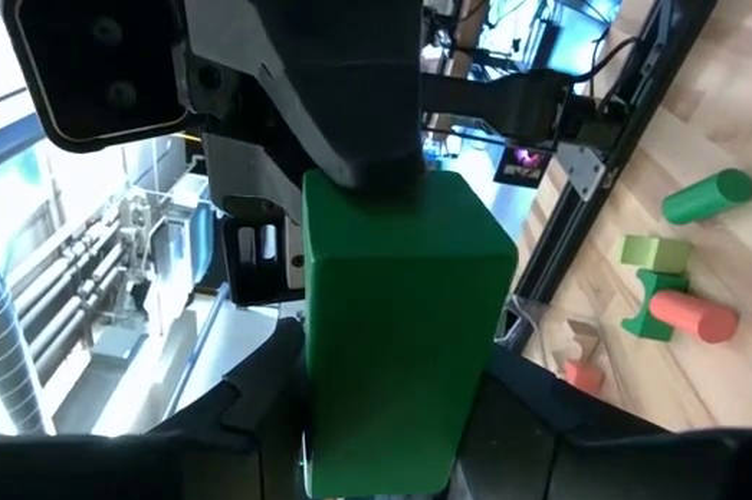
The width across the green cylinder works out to 3 centimetres.
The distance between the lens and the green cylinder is 36 centimetres.
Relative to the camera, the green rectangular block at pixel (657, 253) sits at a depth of 42 centimetres.
